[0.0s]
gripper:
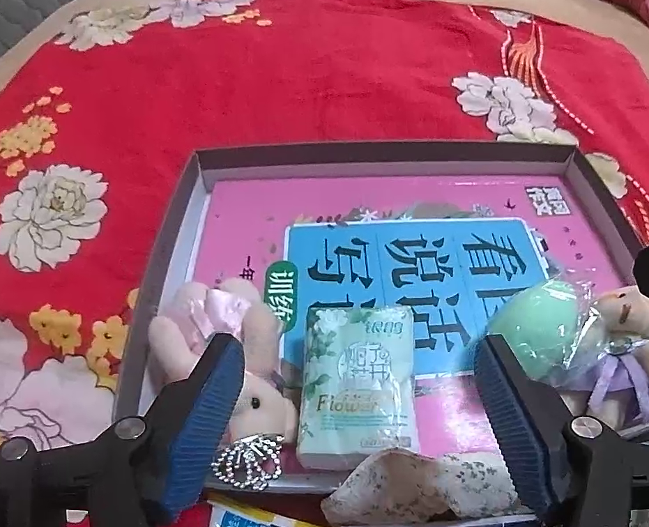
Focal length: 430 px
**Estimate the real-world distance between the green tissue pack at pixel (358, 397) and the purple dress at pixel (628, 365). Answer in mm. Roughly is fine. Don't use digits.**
One hundred thirty millimetres.

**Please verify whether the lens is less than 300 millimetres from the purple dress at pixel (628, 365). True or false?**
True.

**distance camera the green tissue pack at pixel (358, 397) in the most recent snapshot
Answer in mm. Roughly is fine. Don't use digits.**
One hundred eighty-one millimetres.

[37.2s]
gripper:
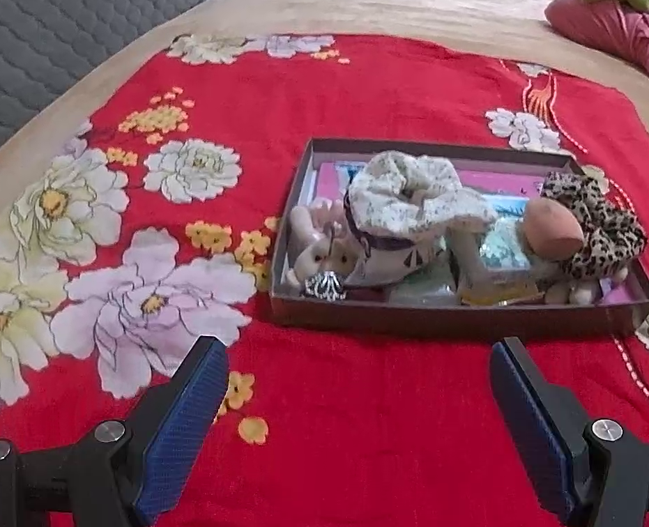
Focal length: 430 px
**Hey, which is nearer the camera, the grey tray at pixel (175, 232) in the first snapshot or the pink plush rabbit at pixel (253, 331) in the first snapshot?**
The pink plush rabbit.

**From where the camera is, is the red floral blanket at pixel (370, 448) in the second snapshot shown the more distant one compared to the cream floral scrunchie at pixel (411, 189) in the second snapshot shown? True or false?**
False.

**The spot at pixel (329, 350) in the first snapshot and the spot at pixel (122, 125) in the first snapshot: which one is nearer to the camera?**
The spot at pixel (329, 350) in the first snapshot.

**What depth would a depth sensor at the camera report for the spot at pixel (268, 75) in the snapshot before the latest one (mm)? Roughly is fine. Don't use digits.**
Three hundred ninety-five millimetres.

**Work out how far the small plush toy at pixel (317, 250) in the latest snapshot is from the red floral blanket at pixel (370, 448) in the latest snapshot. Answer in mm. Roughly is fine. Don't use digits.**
One hundred forty-two millimetres.

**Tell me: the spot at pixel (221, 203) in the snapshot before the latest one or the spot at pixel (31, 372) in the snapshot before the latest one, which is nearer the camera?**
The spot at pixel (31, 372) in the snapshot before the latest one.

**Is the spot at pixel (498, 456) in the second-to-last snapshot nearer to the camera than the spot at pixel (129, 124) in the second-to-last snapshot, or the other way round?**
The spot at pixel (498, 456) in the second-to-last snapshot.

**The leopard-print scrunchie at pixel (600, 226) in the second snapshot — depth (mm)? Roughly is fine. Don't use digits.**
Two hundred eighty-two millimetres.

